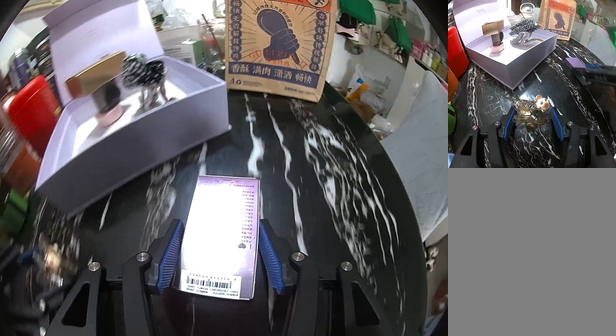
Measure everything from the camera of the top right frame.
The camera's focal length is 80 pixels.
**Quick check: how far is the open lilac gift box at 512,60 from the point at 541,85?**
approx. 76 mm

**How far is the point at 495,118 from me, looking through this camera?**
approx. 113 mm

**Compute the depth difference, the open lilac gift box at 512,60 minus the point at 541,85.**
approx. -48 mm

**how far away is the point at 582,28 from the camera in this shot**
approx. 1342 mm

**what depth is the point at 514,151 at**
approx. 83 mm

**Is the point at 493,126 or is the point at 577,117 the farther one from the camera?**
the point at 577,117

